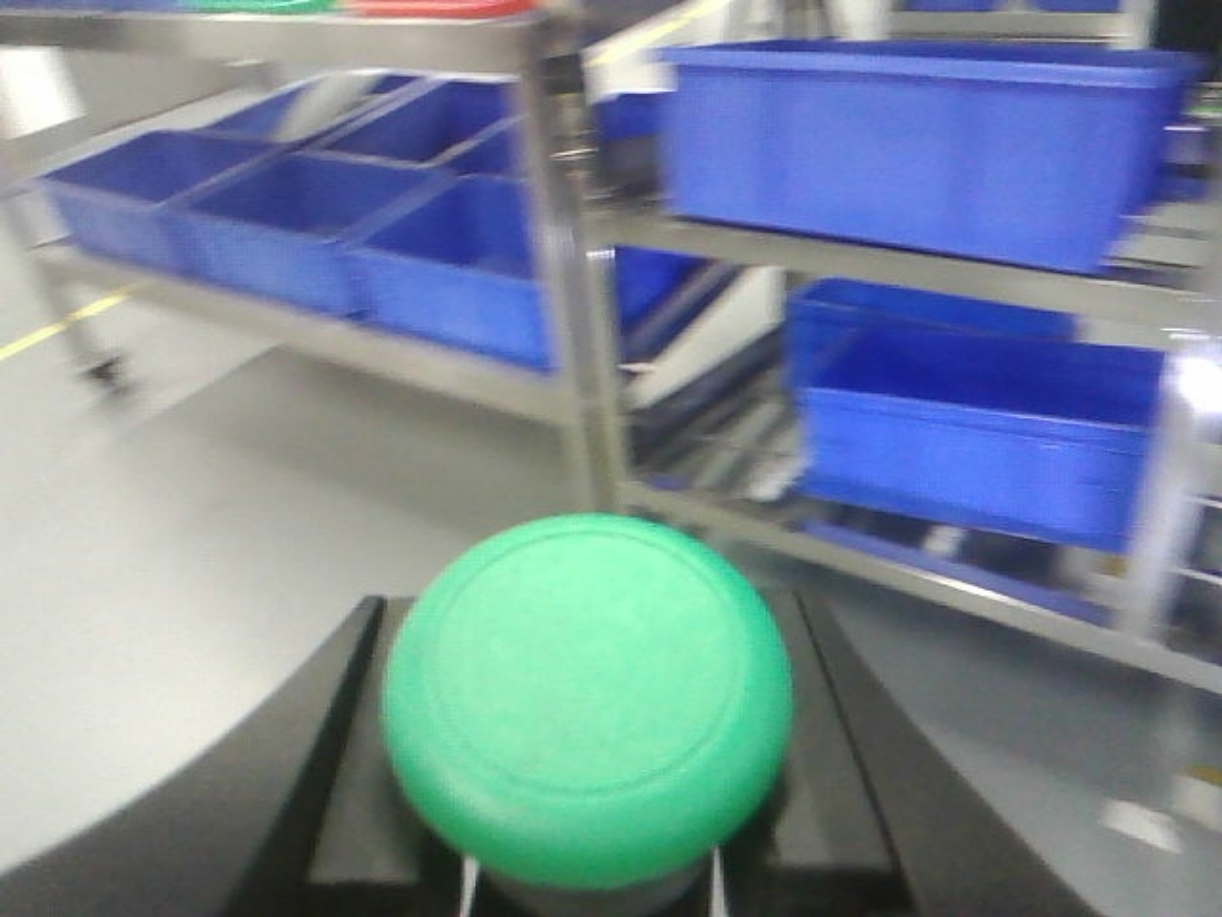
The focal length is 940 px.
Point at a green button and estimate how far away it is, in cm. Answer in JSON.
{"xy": [587, 702], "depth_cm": 8.2}
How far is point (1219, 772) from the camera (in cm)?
110.9
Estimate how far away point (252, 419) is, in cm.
212.1
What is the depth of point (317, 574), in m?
1.652
